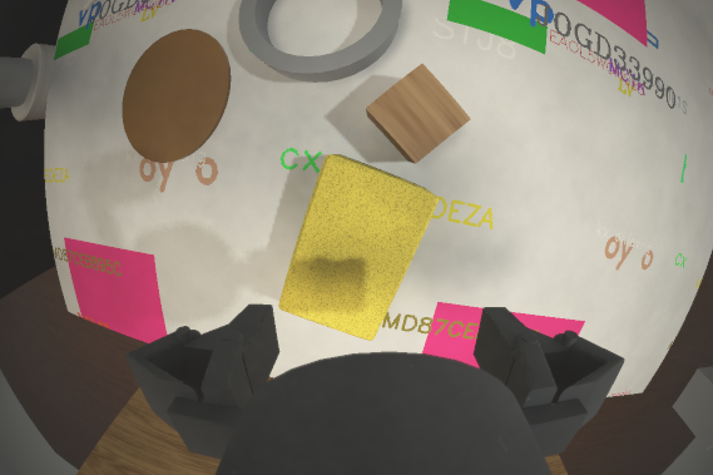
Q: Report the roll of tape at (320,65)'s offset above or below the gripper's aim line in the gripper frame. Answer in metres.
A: up by 0.111
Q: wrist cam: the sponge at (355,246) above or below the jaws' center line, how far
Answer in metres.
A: up by 0.009
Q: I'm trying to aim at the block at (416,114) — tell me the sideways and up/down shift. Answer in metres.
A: right by 0.020, up by 0.080
